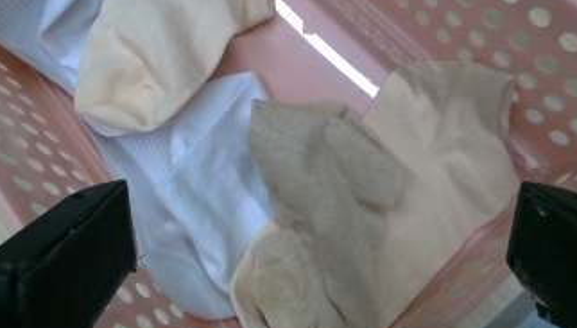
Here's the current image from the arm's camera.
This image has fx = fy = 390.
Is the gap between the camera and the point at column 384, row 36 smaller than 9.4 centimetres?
no

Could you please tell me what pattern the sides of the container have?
The sides are covered in rows of small round holes.

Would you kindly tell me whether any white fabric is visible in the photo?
Yes, there is white fabric in the photo.

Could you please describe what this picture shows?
The picture shows white, cream and beige socks lying in a pink plastic basket, with two black gripper fingers at the left and right edges.

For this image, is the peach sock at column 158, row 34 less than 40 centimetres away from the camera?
yes

